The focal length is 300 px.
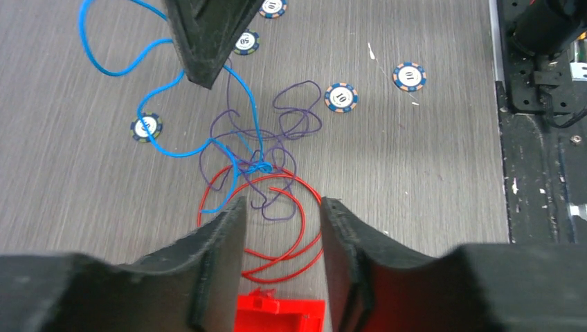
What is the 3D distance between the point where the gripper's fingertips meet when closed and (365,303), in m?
0.087

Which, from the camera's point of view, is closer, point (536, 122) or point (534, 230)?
point (534, 230)

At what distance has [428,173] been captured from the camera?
33.7 cm

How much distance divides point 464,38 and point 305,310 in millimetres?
382

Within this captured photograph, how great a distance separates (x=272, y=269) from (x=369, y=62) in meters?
0.277

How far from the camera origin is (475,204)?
325 mm

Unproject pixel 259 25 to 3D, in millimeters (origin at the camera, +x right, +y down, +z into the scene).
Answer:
(-45, -191, 404)

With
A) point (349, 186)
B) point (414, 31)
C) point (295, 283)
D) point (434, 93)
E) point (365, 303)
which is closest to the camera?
point (365, 303)

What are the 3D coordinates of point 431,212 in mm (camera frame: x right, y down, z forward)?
(151, 50, 325)

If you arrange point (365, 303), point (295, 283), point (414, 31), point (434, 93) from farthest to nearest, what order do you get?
1. point (414, 31)
2. point (434, 93)
3. point (295, 283)
4. point (365, 303)

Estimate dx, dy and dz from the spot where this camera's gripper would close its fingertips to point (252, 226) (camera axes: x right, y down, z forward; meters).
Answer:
(-0.042, 0.048, 0.181)

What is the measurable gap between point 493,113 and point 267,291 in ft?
1.074

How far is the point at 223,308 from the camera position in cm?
9.0

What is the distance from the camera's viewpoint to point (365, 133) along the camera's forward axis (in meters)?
0.354

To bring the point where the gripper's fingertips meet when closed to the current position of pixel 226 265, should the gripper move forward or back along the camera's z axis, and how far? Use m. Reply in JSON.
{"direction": "back", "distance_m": 0.057}

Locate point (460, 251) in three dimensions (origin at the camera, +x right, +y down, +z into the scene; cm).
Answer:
(2.0, 1.0, 3.6)

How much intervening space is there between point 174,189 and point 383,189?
23.8 centimetres

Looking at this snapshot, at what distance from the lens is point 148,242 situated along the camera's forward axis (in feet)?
1.085

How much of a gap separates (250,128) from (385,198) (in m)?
0.177

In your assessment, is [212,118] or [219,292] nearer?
[219,292]

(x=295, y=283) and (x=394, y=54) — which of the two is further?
(x=394, y=54)

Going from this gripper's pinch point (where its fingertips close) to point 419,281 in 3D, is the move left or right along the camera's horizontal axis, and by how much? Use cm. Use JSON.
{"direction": "right", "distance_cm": 2.3}

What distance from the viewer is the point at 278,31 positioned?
40.1 cm

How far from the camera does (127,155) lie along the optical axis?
0.361 meters

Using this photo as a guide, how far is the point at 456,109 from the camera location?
1.172 ft

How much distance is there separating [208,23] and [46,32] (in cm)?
42.5

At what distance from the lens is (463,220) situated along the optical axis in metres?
0.321
